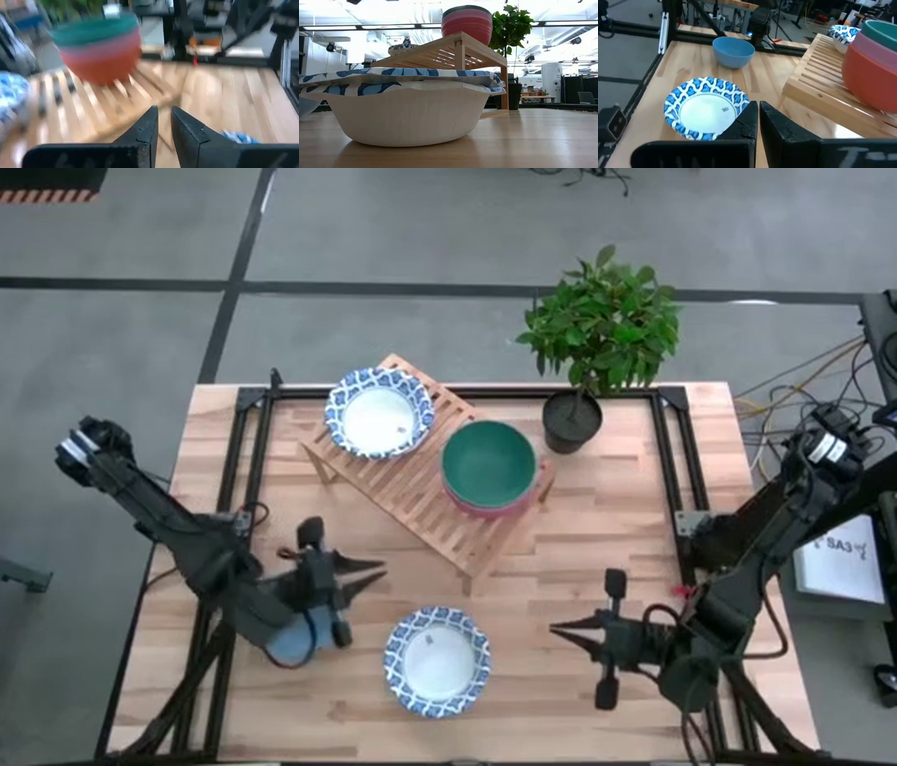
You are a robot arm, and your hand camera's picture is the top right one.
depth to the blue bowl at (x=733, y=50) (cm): 59
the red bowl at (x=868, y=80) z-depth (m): 0.20
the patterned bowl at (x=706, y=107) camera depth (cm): 37
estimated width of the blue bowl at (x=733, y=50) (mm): 129
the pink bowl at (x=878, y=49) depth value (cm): 19
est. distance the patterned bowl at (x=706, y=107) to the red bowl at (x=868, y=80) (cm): 32
